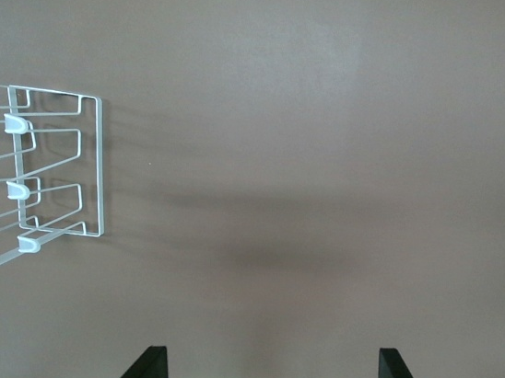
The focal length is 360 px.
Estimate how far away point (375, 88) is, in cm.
54.2
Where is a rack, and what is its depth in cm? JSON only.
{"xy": [41, 118], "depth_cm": 55.4}
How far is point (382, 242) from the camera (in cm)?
61.5
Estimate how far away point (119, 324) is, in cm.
66.1
